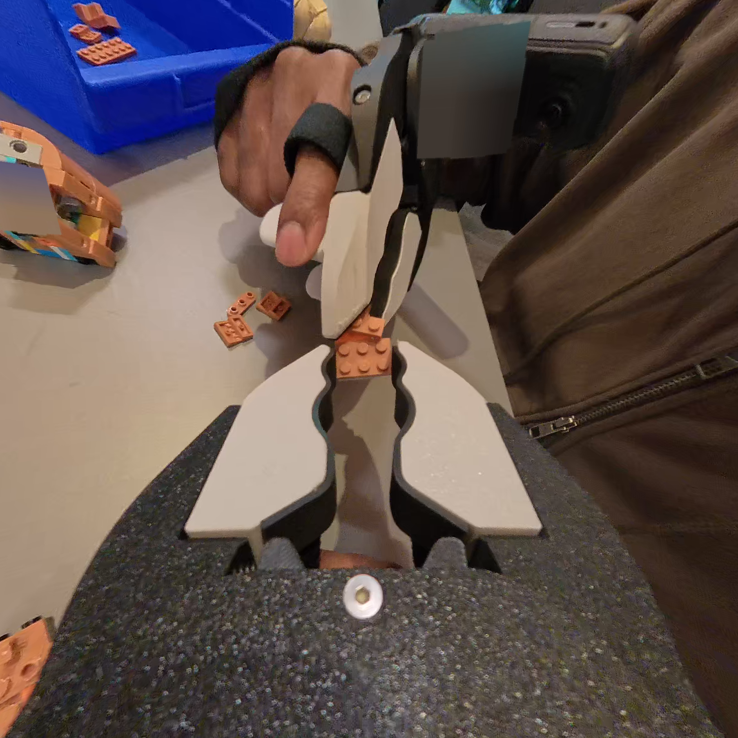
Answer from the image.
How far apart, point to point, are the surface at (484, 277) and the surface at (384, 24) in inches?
40.2 inches
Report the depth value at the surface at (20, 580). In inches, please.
4.6 inches
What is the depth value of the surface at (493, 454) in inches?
3.1 inches
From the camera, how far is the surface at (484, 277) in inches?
14.1 inches
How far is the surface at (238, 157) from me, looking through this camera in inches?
6.9 inches
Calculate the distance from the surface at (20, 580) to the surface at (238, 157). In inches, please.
8.1 inches
